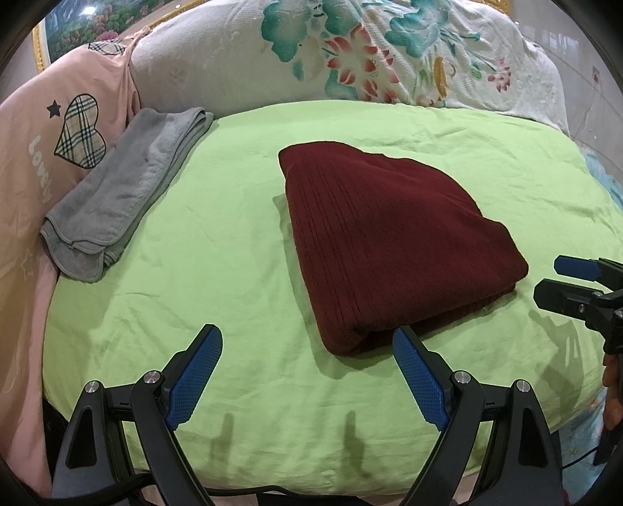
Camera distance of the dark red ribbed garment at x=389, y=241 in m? 0.196 metres
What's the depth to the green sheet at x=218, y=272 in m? 0.274 metres
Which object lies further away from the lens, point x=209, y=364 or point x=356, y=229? point x=356, y=229
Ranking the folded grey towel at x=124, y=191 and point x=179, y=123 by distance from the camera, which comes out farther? point x=179, y=123
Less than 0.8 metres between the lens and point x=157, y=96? yes
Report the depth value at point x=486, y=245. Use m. 0.204 metres
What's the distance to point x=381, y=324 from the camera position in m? 0.165 metres
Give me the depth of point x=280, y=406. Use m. 0.178 metres
